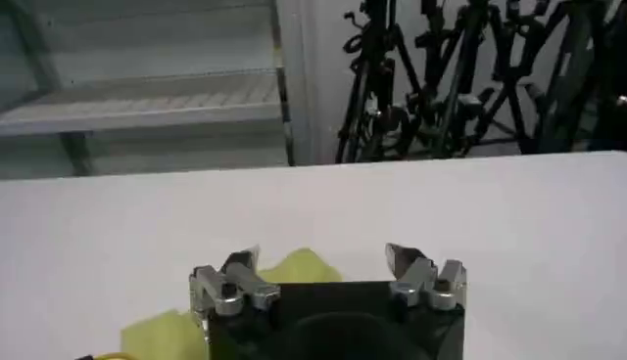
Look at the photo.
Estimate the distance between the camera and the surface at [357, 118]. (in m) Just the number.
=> 0.940
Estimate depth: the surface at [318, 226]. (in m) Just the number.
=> 0.307
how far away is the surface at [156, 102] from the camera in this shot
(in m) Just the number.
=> 0.917
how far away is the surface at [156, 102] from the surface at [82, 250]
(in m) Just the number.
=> 0.725
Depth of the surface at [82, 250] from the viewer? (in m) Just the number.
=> 0.301
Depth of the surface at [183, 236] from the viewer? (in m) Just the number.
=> 0.309
